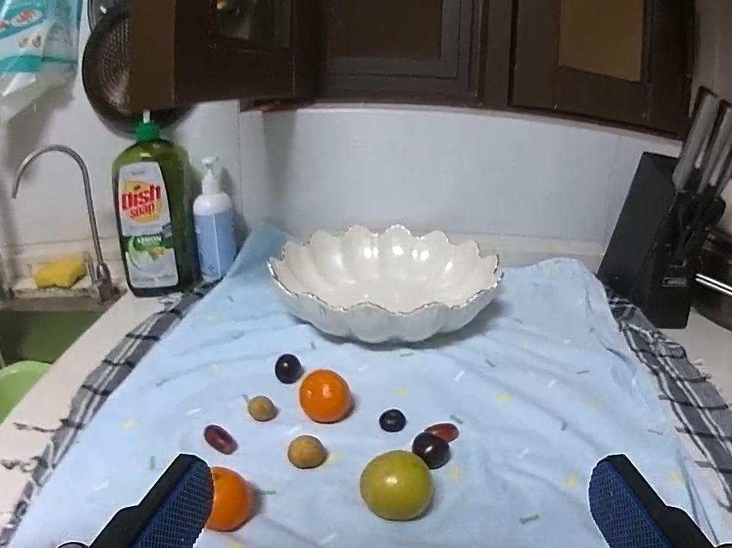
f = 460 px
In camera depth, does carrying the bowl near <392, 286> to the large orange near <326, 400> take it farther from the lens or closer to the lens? closer
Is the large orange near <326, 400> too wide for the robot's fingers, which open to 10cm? no
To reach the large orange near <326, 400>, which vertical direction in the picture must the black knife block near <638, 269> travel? down
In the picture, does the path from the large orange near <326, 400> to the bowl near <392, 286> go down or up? up
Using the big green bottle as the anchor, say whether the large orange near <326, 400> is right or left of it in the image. right
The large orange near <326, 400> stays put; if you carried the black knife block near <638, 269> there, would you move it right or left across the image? left
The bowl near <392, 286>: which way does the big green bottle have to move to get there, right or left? right
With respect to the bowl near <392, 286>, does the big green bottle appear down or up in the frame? up
